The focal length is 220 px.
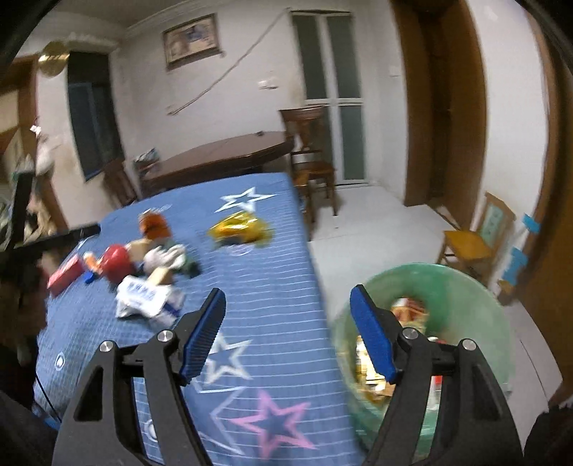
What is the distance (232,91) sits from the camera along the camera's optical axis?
167.7 centimetres

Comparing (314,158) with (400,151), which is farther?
(314,158)

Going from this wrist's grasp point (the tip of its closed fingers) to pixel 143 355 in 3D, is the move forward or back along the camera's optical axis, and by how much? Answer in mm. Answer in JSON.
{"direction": "back", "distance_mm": 73}

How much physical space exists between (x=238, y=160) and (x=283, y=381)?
100.7 centimetres

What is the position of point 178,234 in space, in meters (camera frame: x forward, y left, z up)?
(0.424, 0.235, 0.006)

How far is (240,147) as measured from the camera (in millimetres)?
1248

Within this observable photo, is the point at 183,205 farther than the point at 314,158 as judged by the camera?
No

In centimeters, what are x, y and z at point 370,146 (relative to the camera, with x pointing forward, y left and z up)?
(204.7, -84.4, 94.2)

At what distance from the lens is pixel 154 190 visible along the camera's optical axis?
104.3 cm

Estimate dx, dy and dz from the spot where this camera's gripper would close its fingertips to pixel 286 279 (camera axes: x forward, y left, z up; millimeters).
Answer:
(144, 5, -16)

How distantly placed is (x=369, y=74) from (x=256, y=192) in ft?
6.66

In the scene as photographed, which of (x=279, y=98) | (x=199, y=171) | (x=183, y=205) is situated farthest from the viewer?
(x=279, y=98)

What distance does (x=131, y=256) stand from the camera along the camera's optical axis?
303mm

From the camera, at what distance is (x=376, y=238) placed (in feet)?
4.75

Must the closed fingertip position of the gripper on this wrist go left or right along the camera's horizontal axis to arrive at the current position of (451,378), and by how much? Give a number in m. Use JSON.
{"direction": "right", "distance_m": 0.058}

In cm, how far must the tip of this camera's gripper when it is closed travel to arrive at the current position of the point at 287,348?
9.5

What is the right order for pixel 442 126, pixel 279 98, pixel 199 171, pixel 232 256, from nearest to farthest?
1. pixel 232 256
2. pixel 199 171
3. pixel 442 126
4. pixel 279 98

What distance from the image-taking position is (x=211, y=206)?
0.52 metres

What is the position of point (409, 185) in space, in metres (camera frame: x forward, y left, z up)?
(1.682, -1.045, 0.452)

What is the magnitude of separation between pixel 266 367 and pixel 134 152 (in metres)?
2.51

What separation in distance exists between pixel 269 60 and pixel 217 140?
3.090ft

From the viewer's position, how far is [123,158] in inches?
67.54

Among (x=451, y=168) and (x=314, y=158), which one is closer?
(x=451, y=168)

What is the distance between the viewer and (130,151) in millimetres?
1753

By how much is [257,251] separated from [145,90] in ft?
7.93

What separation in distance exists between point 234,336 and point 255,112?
205.7 centimetres

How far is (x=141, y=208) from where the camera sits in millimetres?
610
